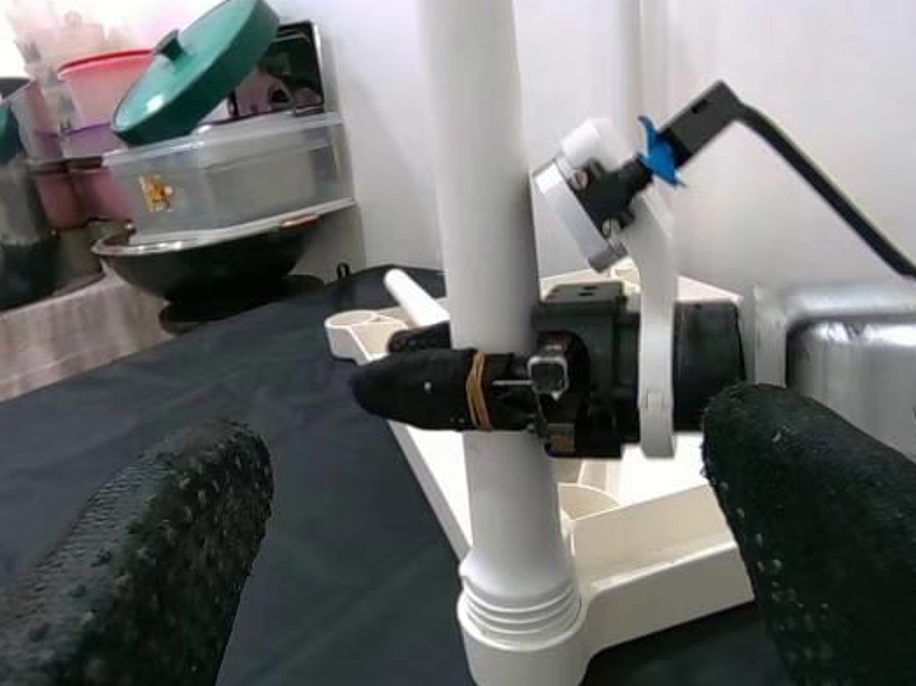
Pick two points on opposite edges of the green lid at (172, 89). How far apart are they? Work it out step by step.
Physical size ≈ 26.7 cm
Opposite edges: (121, 138), (264, 2)
Size in pixels = √((264 - 121)² + (138 - 2)²) = 197 px
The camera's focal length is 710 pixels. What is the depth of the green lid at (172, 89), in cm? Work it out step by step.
Distance = focal length · physical size / size in pixels = 710 · 26.7 / 197 = 96.2 cm
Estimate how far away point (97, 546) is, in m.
0.066
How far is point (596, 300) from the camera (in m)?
0.240
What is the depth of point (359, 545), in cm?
40.4
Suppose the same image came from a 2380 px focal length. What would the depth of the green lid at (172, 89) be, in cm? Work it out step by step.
Distance = focal length · physical size / size in pixels = 2380 · 26.7 / 197 = 322.6 cm
